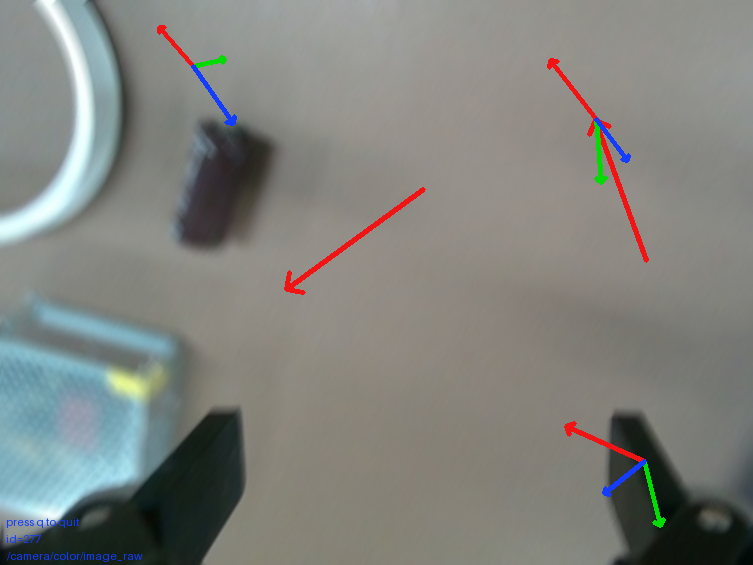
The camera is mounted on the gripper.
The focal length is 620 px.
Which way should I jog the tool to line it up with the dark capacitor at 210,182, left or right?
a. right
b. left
b.
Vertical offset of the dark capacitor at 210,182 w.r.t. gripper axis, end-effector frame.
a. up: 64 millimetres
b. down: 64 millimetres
a.
